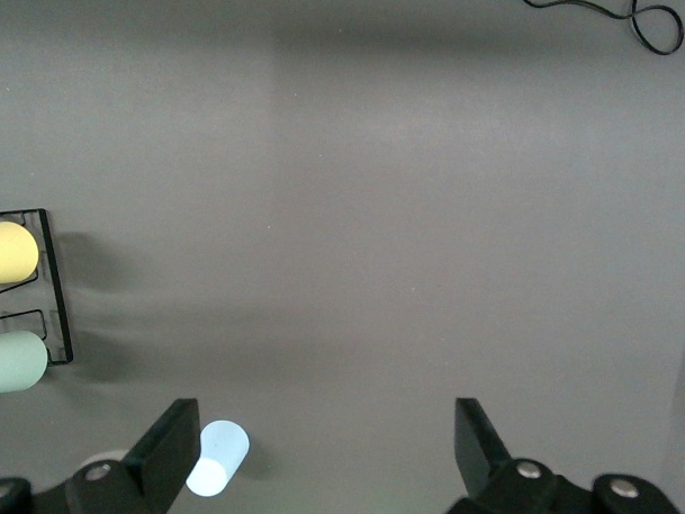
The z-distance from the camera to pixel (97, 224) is 0.61 m.
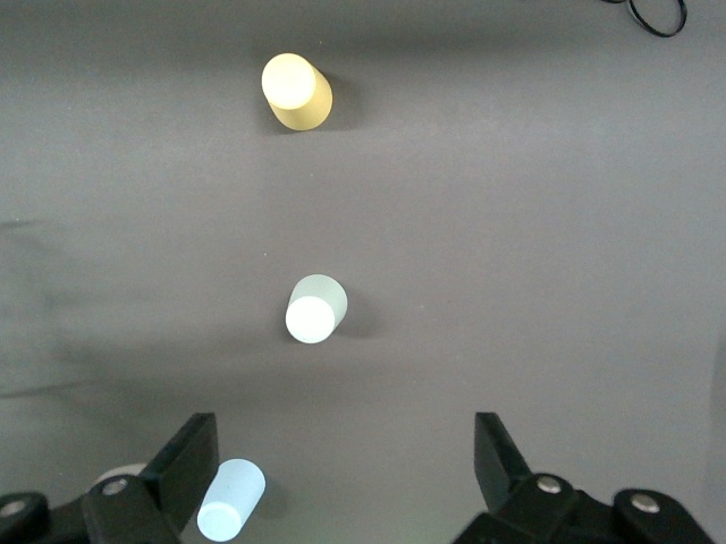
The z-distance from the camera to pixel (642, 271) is 0.57 m.
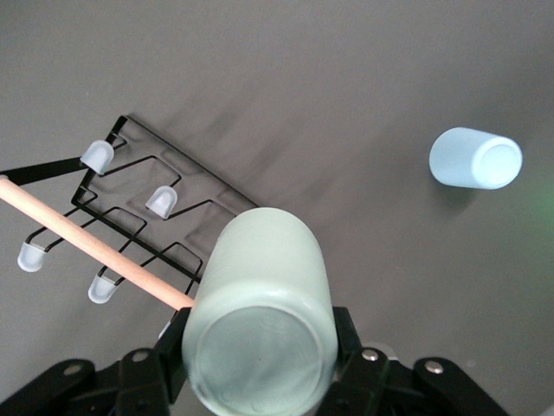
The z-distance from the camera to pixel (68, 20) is 0.38 m.
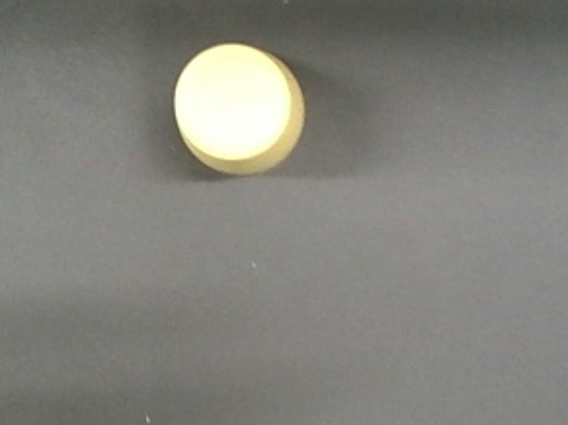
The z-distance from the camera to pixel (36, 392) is 0.47 m.
